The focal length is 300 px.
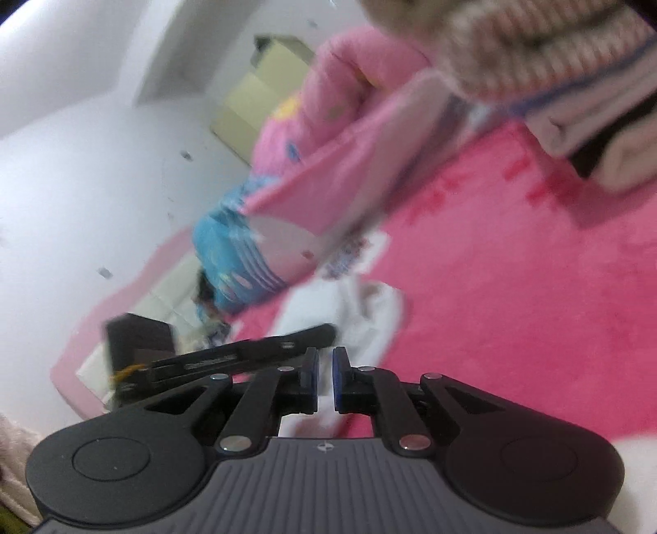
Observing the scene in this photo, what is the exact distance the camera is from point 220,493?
39 mm

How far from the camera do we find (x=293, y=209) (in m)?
0.55

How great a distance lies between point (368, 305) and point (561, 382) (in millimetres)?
182

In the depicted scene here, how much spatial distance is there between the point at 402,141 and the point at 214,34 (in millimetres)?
2847

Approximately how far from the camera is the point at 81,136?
1485 mm

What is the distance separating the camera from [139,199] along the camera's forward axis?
1.67 meters

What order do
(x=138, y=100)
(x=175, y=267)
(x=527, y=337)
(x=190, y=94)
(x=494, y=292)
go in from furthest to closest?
(x=190, y=94), (x=138, y=100), (x=175, y=267), (x=494, y=292), (x=527, y=337)

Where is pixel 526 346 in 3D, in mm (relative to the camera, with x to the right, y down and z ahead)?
(95, 31, 122)

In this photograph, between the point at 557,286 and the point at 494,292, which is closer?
the point at 557,286

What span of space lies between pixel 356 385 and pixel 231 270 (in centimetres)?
74.5

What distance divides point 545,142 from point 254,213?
0.55m

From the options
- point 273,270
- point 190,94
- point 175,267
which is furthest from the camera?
point 190,94

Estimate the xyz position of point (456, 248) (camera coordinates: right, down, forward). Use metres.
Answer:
(0.114, -0.030, 0.254)

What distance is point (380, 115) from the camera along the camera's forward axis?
0.42 m

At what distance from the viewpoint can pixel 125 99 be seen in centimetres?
183.7

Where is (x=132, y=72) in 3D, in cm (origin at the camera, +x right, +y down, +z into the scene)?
(-157.1, -169.4, 166.9)

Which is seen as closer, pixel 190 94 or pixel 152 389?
pixel 152 389

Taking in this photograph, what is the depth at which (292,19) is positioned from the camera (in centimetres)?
182.6

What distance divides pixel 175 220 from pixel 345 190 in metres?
1.66

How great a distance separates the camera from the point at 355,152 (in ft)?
1.49

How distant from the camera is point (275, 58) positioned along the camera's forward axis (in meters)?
1.76

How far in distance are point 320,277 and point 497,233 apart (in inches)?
15.41

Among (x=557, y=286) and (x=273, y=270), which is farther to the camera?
(x=273, y=270)
